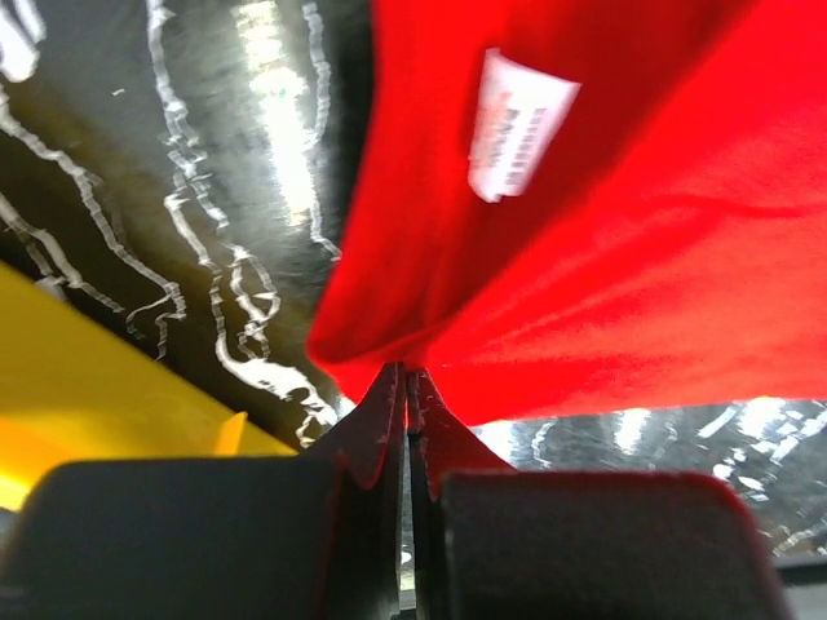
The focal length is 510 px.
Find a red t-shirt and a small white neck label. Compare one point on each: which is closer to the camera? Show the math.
Red t-shirt: pixel (653, 274), depth ≈ 14.5 cm
Small white neck label: pixel (523, 102), depth ≈ 10.3 cm
Depths: 10.3 < 14.5
Closer: small white neck label
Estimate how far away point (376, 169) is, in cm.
12.9
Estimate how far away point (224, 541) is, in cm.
3.1
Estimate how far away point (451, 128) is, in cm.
12.2
